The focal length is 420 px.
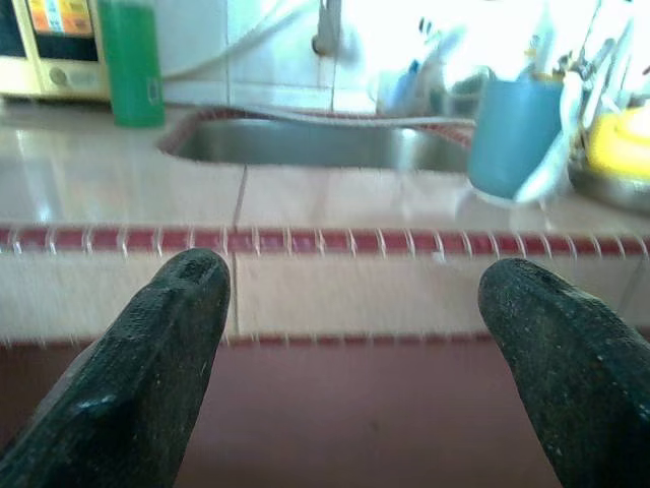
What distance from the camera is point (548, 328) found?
7.5 centimetres

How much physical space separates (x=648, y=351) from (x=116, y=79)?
1.788 ft

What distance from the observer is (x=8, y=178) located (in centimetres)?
30.9

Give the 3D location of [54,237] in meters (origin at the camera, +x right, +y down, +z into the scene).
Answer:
(-0.159, -0.003, 0.236)

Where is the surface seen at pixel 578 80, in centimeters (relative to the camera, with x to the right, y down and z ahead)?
(17.8, -11.4, 28.6)

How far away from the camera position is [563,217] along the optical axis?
1.063 ft

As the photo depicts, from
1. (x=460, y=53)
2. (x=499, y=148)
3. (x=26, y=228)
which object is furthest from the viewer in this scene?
(x=460, y=53)

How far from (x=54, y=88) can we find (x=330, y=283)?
1.673 ft

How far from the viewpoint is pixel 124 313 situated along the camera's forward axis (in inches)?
2.76

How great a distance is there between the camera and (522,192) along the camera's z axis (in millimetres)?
328

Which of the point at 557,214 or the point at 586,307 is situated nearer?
the point at 586,307

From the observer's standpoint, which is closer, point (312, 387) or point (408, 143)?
point (312, 387)

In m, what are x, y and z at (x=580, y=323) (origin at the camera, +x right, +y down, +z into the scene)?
(0.043, 0.014, 0.069)

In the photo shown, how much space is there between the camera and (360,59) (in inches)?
29.20

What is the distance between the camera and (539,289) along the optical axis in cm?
8.1

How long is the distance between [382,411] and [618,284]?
245mm

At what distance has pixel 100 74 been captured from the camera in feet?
1.766

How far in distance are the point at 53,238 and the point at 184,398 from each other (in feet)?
0.696

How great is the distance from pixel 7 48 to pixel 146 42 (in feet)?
0.655

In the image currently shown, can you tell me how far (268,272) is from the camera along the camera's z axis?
0.836ft

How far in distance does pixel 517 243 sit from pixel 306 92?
57.5 cm

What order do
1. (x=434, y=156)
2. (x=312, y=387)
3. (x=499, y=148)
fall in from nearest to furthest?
(x=499, y=148) → (x=312, y=387) → (x=434, y=156)

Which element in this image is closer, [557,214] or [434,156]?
[557,214]
